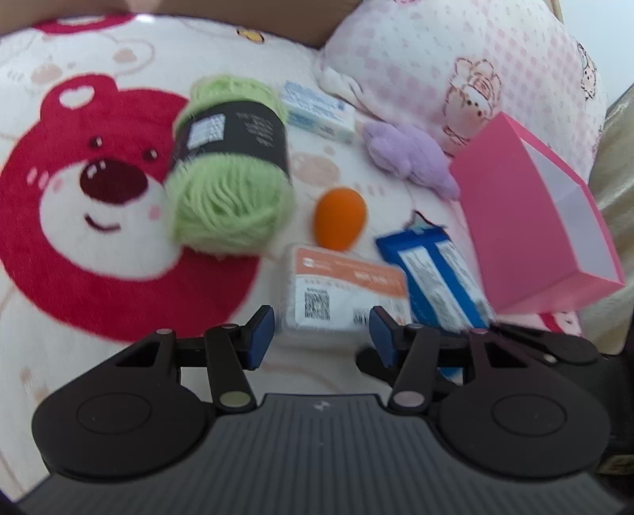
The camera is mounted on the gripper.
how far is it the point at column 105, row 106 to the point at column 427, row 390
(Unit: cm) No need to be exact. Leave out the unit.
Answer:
29
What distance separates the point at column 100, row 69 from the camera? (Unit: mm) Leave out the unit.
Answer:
199
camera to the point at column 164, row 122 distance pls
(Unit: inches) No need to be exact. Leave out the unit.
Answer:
8
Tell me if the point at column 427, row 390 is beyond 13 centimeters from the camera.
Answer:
No.
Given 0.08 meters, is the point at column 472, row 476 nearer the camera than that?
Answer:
Yes.
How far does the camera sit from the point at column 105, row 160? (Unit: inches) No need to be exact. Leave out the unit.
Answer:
7
